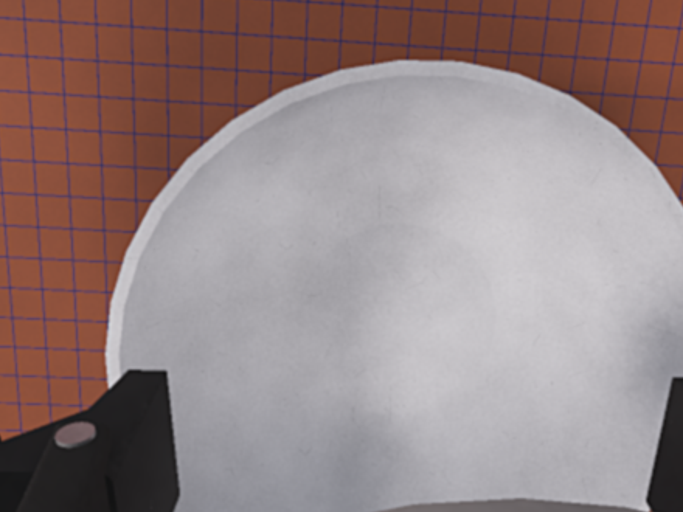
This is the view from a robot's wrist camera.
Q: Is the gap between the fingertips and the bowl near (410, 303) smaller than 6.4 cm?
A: no
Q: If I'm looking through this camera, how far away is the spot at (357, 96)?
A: 15.2 cm
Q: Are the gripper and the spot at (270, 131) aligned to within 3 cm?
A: no
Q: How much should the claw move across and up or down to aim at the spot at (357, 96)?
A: left 0.9 cm, up 4.6 cm
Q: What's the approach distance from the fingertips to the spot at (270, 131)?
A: 6.5 cm
